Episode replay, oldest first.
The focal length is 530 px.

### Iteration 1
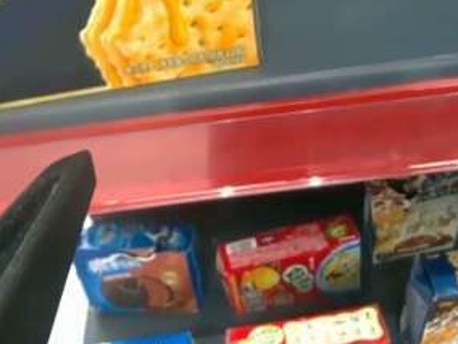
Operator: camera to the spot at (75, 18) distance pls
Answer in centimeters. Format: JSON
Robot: {"result_cm": 22}
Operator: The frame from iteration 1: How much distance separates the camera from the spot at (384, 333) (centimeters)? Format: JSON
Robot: {"result_cm": 45}

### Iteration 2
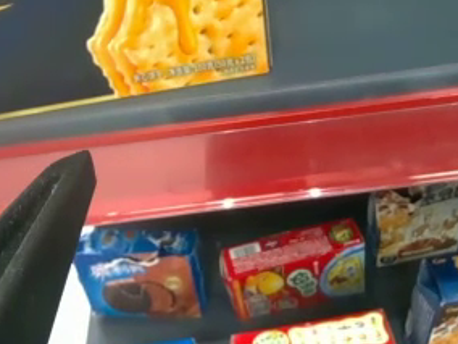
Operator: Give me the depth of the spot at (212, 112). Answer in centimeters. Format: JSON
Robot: {"result_cm": 23}
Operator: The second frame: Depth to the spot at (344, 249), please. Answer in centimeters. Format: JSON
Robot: {"result_cm": 52}
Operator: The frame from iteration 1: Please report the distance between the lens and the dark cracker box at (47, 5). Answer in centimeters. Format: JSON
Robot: {"result_cm": 21}
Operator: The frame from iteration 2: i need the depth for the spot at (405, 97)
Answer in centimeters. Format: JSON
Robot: {"result_cm": 22}
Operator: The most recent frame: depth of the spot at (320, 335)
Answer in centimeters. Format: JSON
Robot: {"result_cm": 46}
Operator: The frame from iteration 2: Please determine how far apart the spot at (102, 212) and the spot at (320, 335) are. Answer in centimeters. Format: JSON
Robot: {"result_cm": 29}
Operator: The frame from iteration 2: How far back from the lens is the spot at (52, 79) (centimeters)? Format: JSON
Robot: {"result_cm": 23}
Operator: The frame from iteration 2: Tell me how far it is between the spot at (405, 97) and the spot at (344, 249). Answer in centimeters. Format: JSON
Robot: {"result_cm": 32}
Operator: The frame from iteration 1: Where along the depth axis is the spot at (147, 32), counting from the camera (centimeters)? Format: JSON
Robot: {"result_cm": 22}
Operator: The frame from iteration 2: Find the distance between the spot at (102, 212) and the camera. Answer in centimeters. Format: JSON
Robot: {"result_cm": 23}
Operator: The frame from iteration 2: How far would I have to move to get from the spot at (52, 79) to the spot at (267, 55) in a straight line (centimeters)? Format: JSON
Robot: {"result_cm": 9}
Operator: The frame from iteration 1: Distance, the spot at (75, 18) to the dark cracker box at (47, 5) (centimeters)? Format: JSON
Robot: {"result_cm": 1}
